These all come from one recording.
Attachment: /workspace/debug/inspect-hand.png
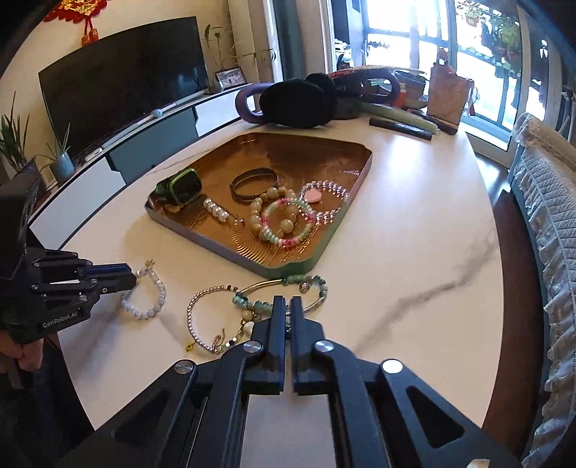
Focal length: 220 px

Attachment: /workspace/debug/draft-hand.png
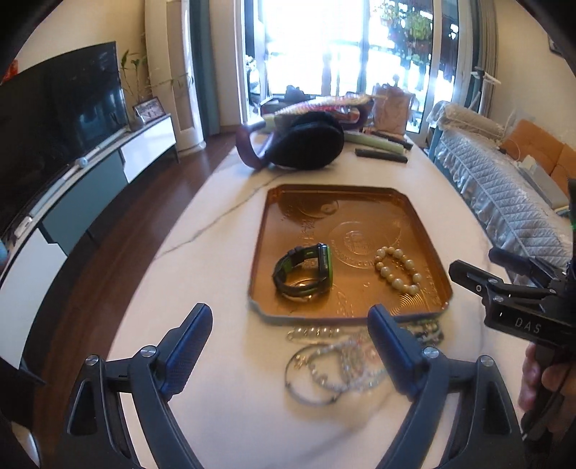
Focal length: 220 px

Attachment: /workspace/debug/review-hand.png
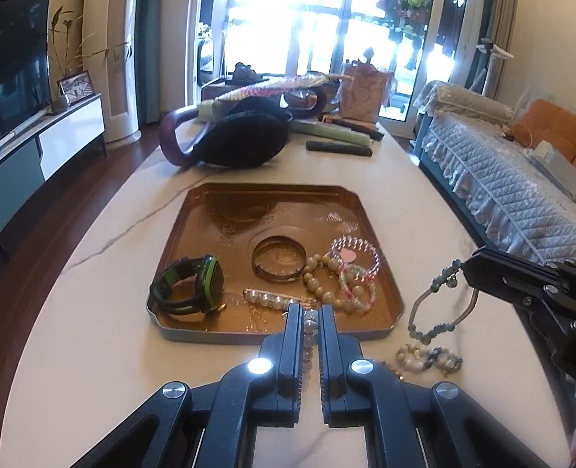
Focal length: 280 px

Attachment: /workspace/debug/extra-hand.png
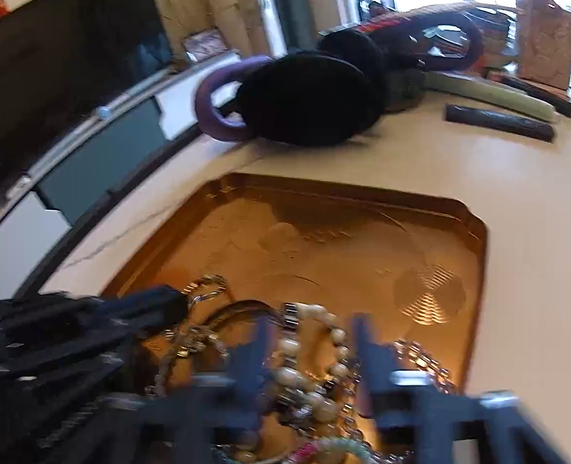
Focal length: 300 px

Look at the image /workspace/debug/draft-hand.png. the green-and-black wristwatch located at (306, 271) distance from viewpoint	27 cm.
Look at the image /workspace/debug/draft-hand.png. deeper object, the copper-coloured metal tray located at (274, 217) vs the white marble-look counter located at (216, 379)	The copper-coloured metal tray.
